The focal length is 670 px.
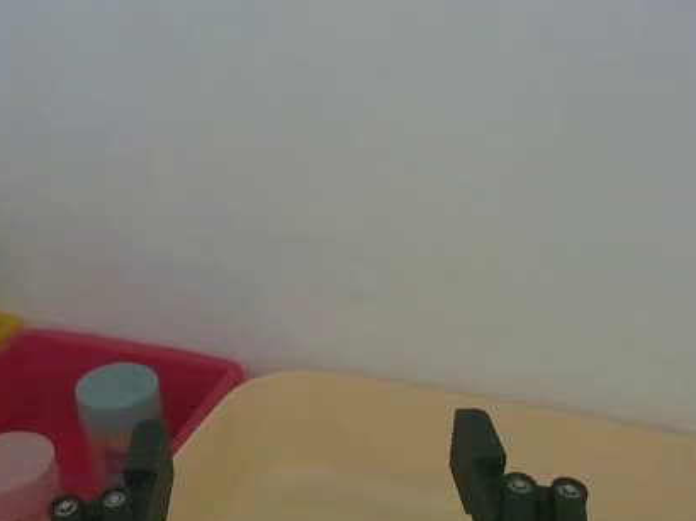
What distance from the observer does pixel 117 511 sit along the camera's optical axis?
137 millimetres

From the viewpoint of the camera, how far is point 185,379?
0.440 metres

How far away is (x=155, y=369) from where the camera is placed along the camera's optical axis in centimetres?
44.3

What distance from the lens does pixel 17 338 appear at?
0.457 metres

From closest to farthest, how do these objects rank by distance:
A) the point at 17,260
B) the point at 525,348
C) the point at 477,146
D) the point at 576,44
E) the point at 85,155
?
the point at 576,44 < the point at 477,146 < the point at 525,348 < the point at 85,155 < the point at 17,260

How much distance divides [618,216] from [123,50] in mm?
295

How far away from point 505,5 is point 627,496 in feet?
0.921

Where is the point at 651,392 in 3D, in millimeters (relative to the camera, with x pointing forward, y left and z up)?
(378, -166, -74)

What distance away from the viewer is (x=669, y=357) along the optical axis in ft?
1.209

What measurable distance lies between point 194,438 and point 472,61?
243 mm

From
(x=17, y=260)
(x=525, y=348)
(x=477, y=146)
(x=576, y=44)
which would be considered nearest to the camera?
(x=576, y=44)

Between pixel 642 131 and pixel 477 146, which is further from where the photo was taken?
pixel 477 146

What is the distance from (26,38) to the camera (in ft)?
1.376

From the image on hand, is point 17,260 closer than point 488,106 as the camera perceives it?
No

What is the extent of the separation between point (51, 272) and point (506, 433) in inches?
13.47

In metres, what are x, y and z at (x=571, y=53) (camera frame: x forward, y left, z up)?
(0.329, -0.103, 0.096)

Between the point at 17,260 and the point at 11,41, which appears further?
the point at 17,260

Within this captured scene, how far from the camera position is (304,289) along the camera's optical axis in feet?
1.396

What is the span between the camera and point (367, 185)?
38.6 centimetres

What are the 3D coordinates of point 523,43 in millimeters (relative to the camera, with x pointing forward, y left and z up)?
(334, -83, 103)

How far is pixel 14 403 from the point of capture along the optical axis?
45.1cm

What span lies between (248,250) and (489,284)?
5.93 inches

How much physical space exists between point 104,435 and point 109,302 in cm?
13.6
